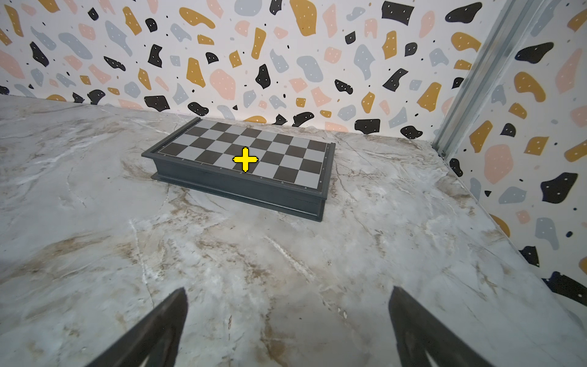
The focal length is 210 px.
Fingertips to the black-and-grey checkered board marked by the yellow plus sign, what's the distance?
It measures 21.0 cm.

